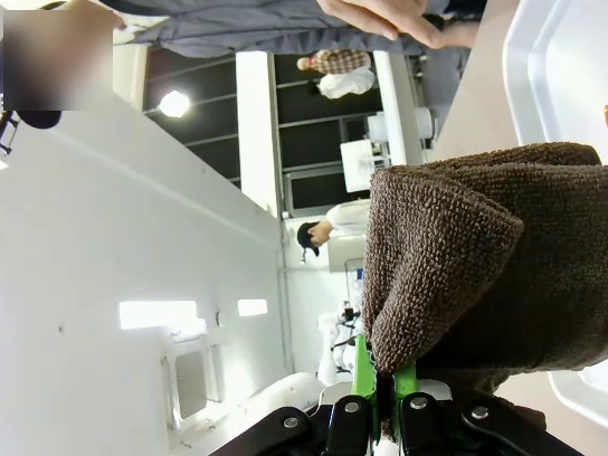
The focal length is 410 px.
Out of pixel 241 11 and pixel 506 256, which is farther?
pixel 241 11

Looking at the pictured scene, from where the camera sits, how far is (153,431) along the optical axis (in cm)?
239.1

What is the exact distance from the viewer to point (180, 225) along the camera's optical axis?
330.6 cm

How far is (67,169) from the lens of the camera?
200.5cm

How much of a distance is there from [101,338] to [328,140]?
4.836 m

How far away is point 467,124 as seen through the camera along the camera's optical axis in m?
0.640

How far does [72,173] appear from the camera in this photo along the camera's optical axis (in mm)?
2043

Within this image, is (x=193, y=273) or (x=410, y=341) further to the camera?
(x=193, y=273)

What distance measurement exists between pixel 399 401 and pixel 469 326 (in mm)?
36

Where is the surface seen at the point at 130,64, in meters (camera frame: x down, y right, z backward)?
(-2.244, -2.360, -4.922)

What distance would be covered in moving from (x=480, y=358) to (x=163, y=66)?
22.201 ft

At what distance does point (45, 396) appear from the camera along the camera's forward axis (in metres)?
1.589

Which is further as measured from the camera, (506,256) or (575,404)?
(575,404)

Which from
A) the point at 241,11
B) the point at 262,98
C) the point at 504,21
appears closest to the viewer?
the point at 504,21

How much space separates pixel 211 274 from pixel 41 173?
2.163 metres

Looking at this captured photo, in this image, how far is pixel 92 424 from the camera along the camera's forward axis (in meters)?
1.858

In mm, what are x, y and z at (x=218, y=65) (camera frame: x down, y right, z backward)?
(-2611, -1365, -6102)

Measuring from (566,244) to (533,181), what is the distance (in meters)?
0.024

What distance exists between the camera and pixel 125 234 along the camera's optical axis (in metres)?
2.525

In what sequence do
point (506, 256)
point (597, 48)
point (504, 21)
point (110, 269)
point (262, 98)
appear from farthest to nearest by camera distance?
point (262, 98) → point (110, 269) → point (504, 21) → point (597, 48) → point (506, 256)

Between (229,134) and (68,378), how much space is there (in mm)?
4676

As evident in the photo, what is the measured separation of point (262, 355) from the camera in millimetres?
4691

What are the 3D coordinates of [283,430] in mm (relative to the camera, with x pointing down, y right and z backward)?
(50, -5, -92)
